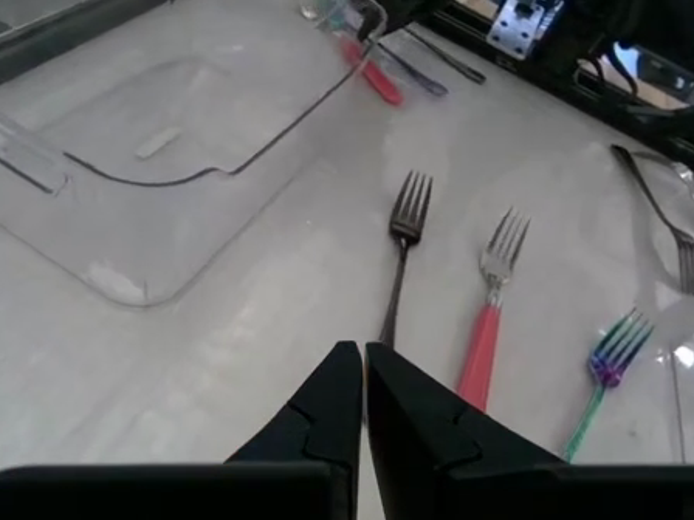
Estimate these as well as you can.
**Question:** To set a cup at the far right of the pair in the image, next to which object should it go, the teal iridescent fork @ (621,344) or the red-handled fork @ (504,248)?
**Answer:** The teal iridescent fork.

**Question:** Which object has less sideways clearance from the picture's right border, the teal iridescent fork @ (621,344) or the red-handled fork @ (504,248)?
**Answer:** The teal iridescent fork.

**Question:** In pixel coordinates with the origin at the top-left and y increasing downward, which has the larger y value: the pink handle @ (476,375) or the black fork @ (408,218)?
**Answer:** The pink handle.

